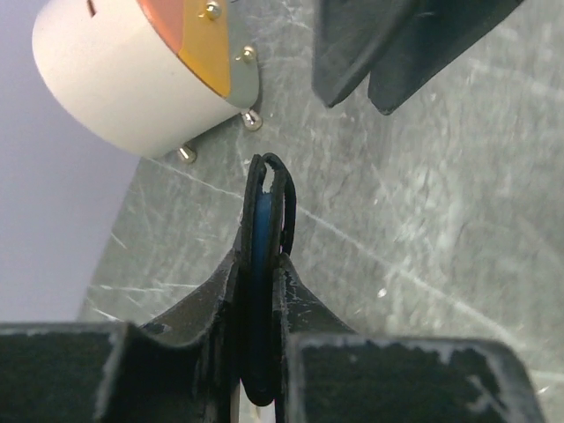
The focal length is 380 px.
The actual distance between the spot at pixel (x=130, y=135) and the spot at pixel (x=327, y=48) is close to 408 mm.
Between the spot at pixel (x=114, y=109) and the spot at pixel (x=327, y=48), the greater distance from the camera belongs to the spot at pixel (x=114, y=109).
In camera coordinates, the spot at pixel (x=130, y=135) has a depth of 487 mm.
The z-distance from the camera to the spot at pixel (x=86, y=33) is 398 mm.
